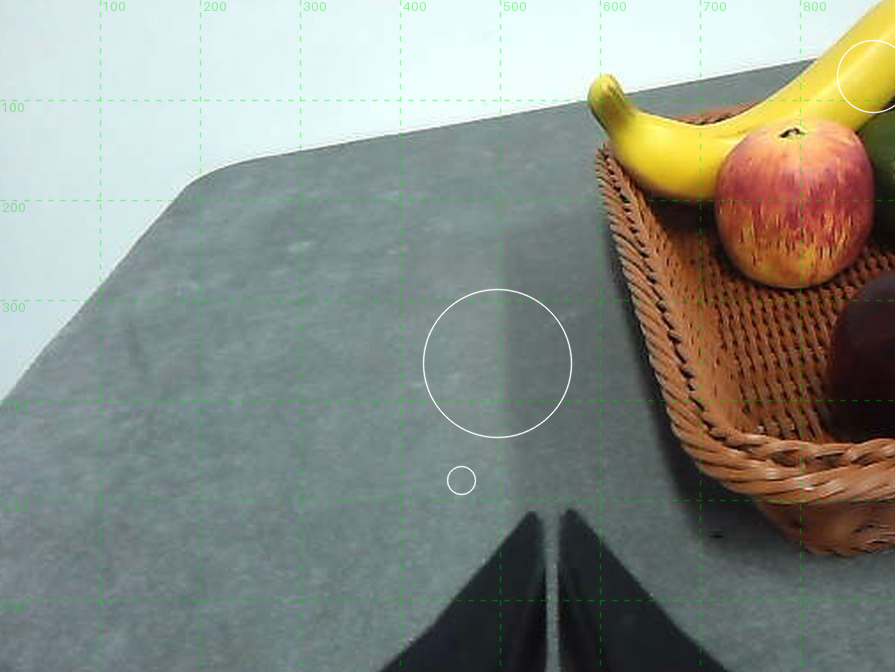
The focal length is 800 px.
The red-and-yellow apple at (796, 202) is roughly 6.7 cm across.
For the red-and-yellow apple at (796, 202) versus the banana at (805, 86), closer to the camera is the red-and-yellow apple.
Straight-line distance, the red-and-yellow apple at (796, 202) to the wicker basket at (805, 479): 16.8 cm.
